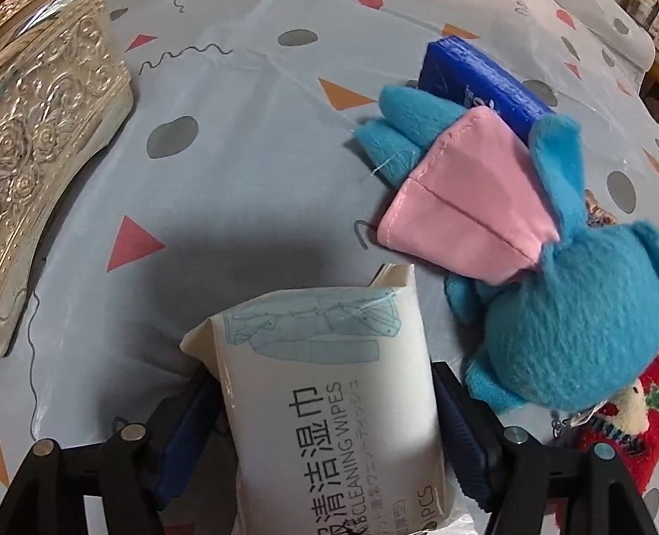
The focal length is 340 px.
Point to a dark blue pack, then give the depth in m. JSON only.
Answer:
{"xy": [480, 78], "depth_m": 0.117}

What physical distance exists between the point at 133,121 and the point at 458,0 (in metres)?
0.282

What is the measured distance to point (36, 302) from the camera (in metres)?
0.115

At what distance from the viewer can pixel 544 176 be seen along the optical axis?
92 mm

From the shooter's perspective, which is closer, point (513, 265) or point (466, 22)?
point (513, 265)

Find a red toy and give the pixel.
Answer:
(645, 407)

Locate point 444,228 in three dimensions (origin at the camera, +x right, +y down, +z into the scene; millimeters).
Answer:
(43, -15, 120)

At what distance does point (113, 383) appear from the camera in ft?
0.357

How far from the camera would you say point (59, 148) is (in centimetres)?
11.3

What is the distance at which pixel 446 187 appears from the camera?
119 mm

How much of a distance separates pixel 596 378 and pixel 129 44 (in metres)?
0.352

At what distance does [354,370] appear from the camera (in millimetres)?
84

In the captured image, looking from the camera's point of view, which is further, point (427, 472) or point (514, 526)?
point (427, 472)

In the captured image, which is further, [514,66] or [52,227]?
[514,66]

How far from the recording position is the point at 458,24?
0.214 metres

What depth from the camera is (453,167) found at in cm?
11.7

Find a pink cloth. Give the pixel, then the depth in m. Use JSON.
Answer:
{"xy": [464, 198], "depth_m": 0.113}

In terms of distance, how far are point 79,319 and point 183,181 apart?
0.266 feet

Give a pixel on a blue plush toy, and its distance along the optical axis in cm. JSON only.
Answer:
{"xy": [568, 324], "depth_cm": 8.0}

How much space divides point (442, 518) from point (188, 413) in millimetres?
78

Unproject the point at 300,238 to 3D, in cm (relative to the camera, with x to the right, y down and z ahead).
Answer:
(-1.2, -1.2, 14.0)
